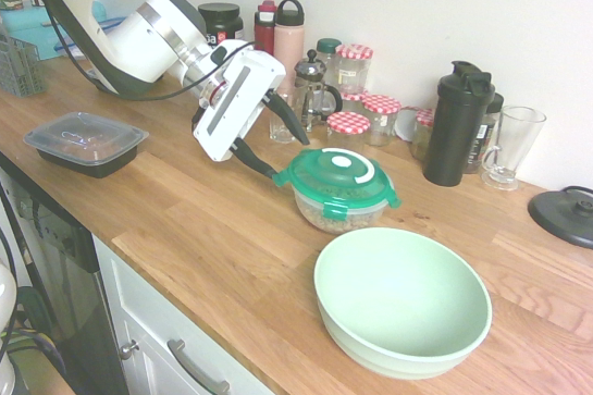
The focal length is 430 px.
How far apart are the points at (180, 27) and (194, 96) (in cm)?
11.9
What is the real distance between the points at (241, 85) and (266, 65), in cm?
5.6
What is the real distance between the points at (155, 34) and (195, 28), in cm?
6.3
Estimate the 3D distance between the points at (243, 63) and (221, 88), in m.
0.054
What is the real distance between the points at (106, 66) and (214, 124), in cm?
19.9
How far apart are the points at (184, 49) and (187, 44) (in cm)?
1.0
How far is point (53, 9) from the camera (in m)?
0.488
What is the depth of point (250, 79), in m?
0.656
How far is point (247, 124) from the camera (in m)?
0.711
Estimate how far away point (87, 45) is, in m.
0.545
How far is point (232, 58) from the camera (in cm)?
65.7
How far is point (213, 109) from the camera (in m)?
0.708
